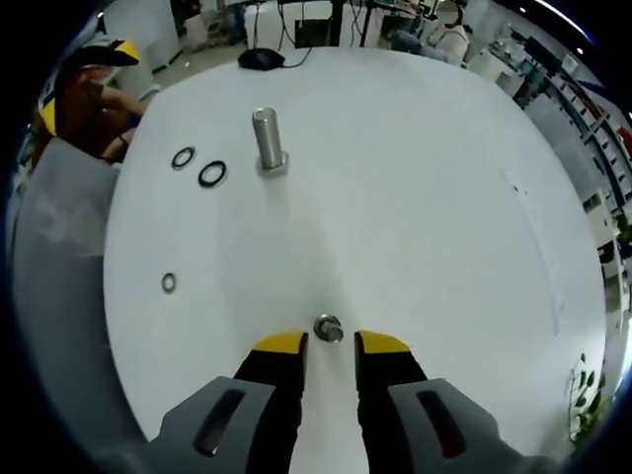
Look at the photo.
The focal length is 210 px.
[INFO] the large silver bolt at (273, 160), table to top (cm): 6.8
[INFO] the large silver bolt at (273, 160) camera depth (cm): 17.6
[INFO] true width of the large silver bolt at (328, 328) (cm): 2.1
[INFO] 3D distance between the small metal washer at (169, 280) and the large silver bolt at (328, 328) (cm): 14.9
